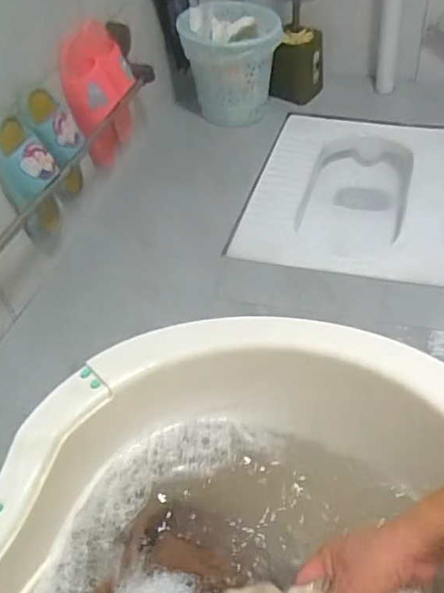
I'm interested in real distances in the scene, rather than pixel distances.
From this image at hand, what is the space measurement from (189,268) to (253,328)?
1.423 feet

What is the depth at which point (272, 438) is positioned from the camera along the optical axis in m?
0.638

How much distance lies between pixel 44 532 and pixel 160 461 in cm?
13.5

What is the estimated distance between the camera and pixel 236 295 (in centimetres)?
99.5

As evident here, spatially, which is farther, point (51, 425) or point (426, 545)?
point (51, 425)

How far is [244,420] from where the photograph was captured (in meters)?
0.647

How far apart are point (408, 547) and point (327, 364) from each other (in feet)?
0.761

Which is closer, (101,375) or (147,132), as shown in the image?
(101,375)

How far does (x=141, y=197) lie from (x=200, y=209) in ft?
0.400

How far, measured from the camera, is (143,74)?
120.6cm

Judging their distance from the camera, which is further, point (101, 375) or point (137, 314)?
point (137, 314)

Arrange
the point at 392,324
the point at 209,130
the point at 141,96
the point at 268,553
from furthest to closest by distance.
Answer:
the point at 209,130 → the point at 141,96 → the point at 392,324 → the point at 268,553

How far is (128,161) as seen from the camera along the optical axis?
3.915ft

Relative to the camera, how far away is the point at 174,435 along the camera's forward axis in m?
0.629

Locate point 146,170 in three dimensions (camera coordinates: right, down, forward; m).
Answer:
(-0.151, -0.254, 1.200)

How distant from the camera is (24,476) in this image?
0.536m

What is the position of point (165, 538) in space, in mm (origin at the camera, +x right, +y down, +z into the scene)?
(-58, 253, 561)

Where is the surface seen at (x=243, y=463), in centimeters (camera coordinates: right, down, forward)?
(2.4, 18.6, 59.4)

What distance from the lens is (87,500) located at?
586mm

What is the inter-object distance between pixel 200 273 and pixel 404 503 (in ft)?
1.890

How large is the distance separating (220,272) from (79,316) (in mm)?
259

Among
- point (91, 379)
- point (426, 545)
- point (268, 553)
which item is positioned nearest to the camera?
point (426, 545)

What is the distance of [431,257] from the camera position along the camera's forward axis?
39.76 inches
